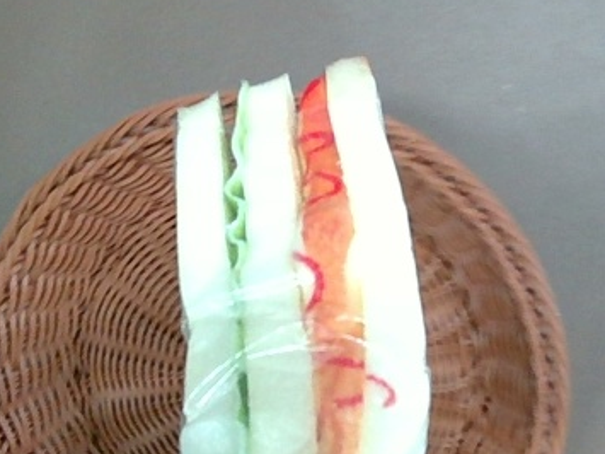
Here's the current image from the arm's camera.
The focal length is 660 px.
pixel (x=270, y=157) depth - 0.15 m
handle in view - No
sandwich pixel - (x=302, y=326)
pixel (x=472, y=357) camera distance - 0.35 m
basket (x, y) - (x=55, y=343)
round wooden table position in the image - Not in view
